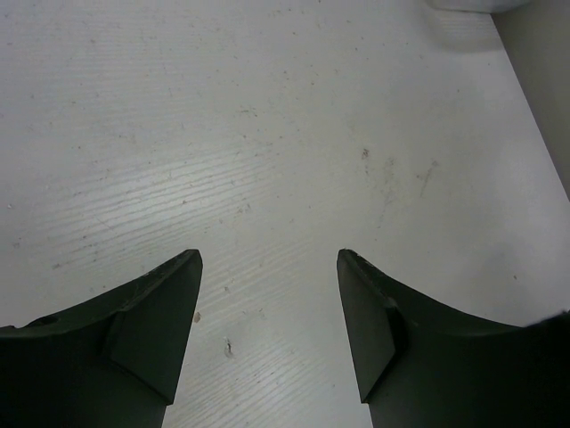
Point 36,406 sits 2.2 in from the camera.
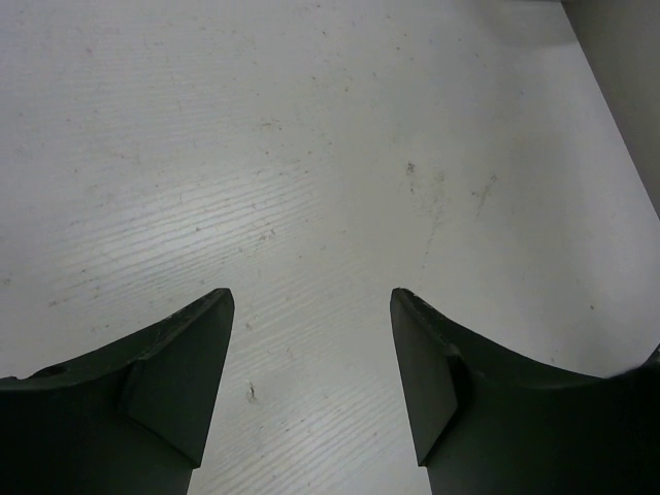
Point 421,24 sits 14.1 in from the camera.
